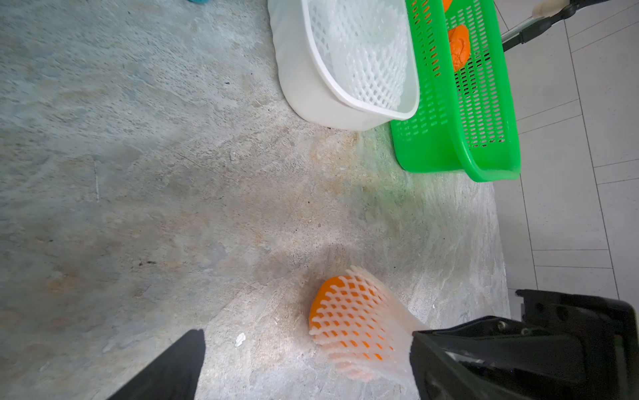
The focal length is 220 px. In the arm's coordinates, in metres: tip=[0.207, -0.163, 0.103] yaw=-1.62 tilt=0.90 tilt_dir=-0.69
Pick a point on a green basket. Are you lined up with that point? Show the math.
Green basket: at (460, 132)
Spot straight below the gripper: (236, 303)
Error right in the picture ≈ 0.188 m
Error up in the picture ≈ 0.149 m
Picture right, in the arm's axes = (cos(yaw), sin(yaw)) = (cos(-1.62), sin(-1.62)) = (-0.049, -0.999)
Picture up, in the arm's axes = (-sin(yaw), cos(yaw)) = (0.999, -0.049)
Move = error right × picture right + error up × picture up = 0.188 × (-0.049, -0.999) + 0.149 × (0.999, -0.049) = (0.140, -0.195) m
Target = tip + move = (0.207, -0.163) + (0.140, -0.195) = (0.347, -0.358) m
Distance to move = √(0.140² + (-0.195)²) = 0.240 m
Lined up (within 0.02 m)? 0.240 ≥ 0.02, so no
